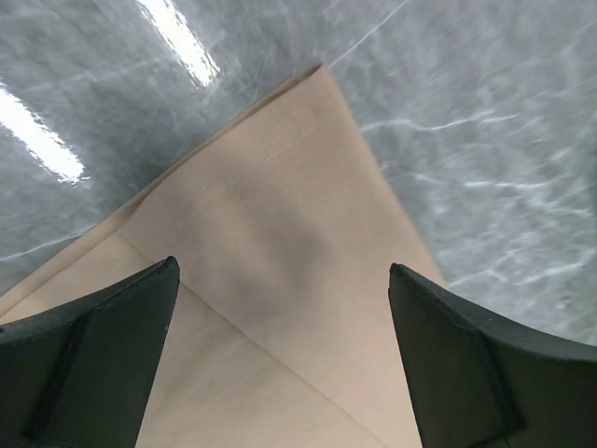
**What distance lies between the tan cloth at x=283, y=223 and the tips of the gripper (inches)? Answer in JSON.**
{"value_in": 2.5}

